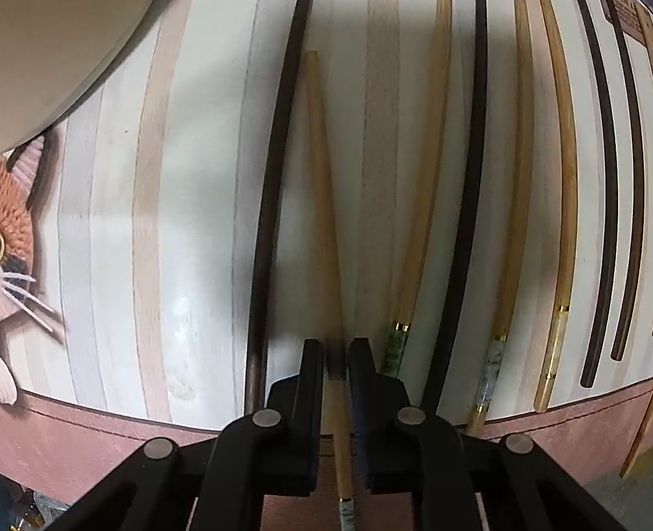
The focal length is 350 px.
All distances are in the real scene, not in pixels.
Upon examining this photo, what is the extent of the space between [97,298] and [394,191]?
0.109 meters

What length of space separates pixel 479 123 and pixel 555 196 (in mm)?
45

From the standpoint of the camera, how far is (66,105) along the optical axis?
9.2 cm

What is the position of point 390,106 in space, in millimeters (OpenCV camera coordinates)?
(21, -53, 108)

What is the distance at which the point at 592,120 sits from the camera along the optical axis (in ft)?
0.382

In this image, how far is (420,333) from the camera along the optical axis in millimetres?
120

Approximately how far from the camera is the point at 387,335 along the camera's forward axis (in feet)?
0.389

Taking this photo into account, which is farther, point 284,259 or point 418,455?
point 284,259

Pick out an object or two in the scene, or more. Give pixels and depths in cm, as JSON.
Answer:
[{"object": "pale chopstick", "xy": [321, 189], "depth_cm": 10.9}]

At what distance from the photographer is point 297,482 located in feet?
0.213

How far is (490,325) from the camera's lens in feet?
0.403

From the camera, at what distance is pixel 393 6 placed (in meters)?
0.102

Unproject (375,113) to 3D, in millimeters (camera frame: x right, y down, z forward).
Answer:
(16, -51, 108)

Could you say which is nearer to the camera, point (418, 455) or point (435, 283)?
point (418, 455)

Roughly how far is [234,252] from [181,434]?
0.075m

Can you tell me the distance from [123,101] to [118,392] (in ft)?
0.349

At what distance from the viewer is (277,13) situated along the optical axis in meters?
0.098
